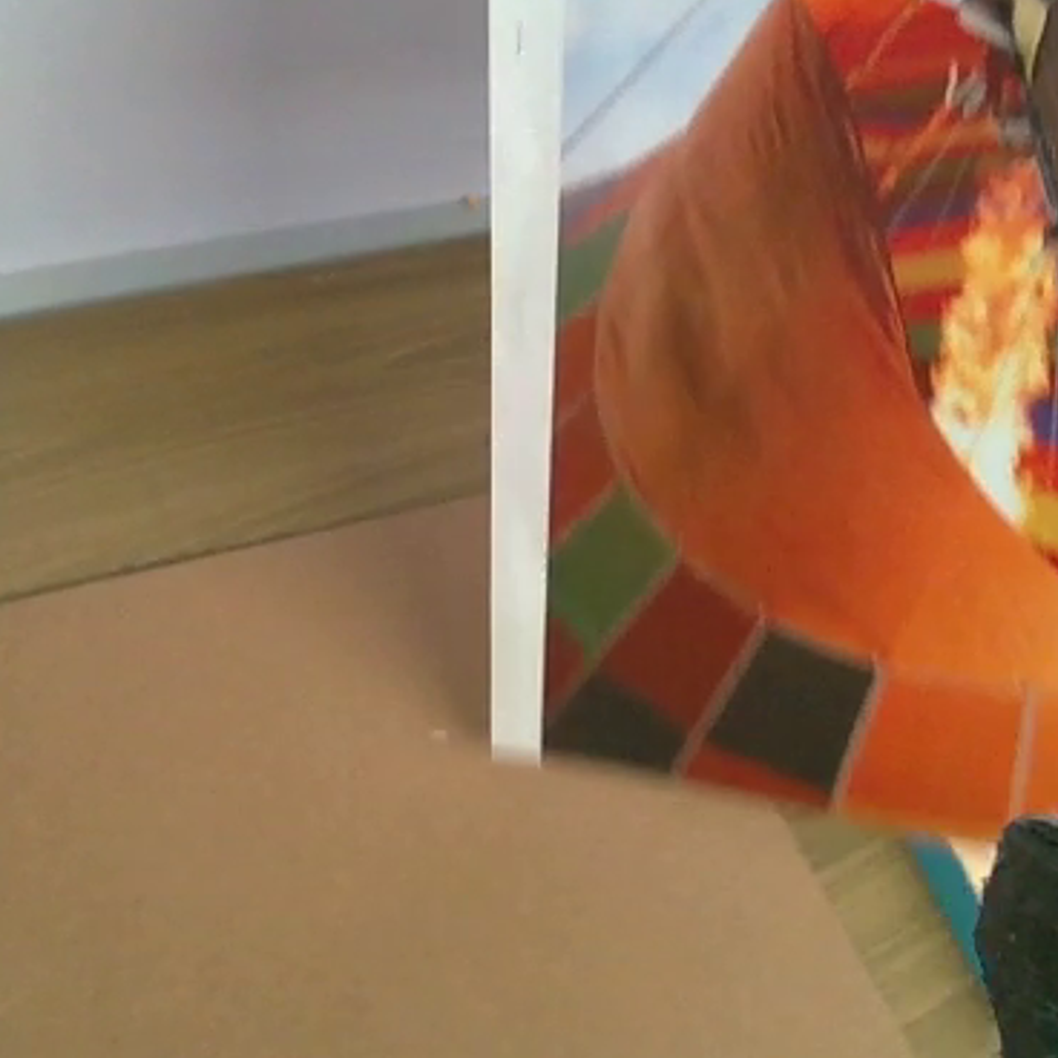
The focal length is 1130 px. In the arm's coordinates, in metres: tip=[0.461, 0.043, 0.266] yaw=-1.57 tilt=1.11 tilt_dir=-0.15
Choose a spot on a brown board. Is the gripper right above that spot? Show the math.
Brown board: pixel (277, 884)
Spot straight below the gripper: below the image
Offset right in the image ≈ 0.018 m
Offset up in the image ≈ 0.078 m
Image right, in the arm's axes = (cos(yaw), sin(yaw)) = (cos(-1.57), sin(-1.57)) = (0.001, -1.000)
Image up, in the arm's axes = (-sin(yaw), cos(yaw)) = (1.000, 0.001)
Move = offset right × image right + offset up × image up = 0.018 × (0.001, -1.000) + 0.078 × (1.000, 0.001) = (0.078, -0.018) m
Target = tip + move = (0.461, 0.043) + (0.078, -0.018) = (0.539, 0.025) m
Length of the move = √(0.078² + (-0.018)²) = 0.080 m
Lined up (within 0.02 m)? 0.080 ≥ 0.02, so no
